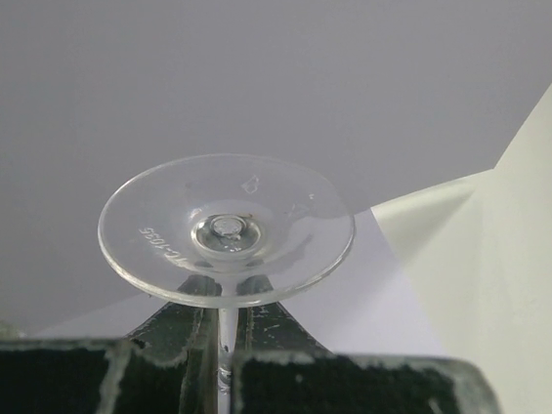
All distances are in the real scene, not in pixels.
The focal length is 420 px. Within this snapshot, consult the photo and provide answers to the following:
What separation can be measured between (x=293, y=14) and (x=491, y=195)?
787 millimetres

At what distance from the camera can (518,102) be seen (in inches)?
34.77

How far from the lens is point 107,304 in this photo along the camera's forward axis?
3.210 feet

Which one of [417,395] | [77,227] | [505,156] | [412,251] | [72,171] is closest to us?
[417,395]

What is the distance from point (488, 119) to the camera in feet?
2.958

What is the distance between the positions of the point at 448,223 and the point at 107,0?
90.1 centimetres

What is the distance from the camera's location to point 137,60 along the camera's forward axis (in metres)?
0.505

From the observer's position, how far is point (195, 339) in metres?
0.077

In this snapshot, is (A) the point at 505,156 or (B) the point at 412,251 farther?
(A) the point at 505,156

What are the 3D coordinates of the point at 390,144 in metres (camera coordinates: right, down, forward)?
(0.224, -0.122, 0.848)

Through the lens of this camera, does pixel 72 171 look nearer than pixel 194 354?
No

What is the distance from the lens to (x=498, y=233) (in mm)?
1044

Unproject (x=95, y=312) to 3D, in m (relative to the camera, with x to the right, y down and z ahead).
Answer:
(-0.432, 0.253, 0.976)

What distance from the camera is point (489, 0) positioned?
0.627 meters

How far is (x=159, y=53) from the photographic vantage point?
50.8 cm

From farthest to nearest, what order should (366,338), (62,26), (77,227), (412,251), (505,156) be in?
(505,156), (412,251), (366,338), (77,227), (62,26)

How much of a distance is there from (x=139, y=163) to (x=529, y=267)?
90.3 cm

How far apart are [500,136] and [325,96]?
534 mm

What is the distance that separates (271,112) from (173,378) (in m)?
0.635

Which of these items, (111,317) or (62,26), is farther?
(111,317)

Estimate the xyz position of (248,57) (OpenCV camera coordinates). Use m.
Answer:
(-0.037, -0.197, 0.557)

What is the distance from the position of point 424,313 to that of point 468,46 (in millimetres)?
561

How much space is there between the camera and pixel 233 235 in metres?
0.107
